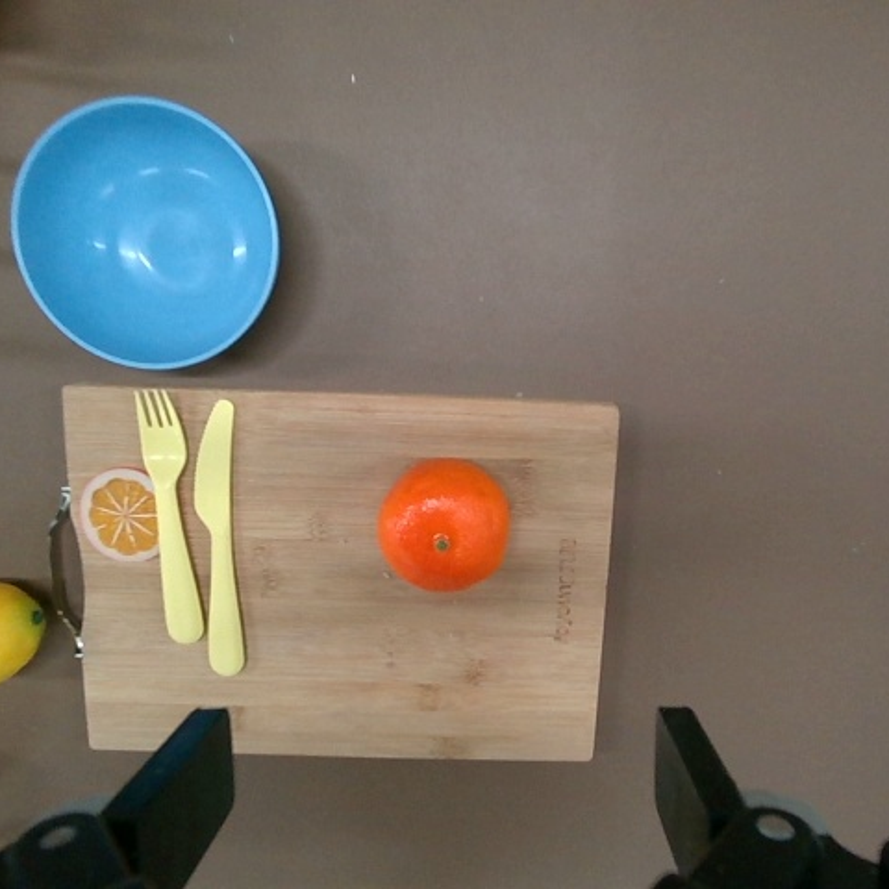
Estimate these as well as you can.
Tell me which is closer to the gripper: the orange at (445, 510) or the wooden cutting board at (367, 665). the orange
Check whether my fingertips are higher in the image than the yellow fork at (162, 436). no
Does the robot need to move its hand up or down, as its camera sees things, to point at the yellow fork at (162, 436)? up
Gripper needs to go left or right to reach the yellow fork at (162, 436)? left
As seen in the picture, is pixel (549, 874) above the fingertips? no
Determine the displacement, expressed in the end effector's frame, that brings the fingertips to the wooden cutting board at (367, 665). 6.9 centimeters to the left / 9.9 centimeters down / 28.5 centimeters forward
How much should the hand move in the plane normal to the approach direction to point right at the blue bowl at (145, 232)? 18.7 centimeters to the left / 16.5 centimeters up
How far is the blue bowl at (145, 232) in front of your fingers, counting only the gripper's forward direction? 25.6 centimeters
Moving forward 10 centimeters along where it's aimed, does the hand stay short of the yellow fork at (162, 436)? yes
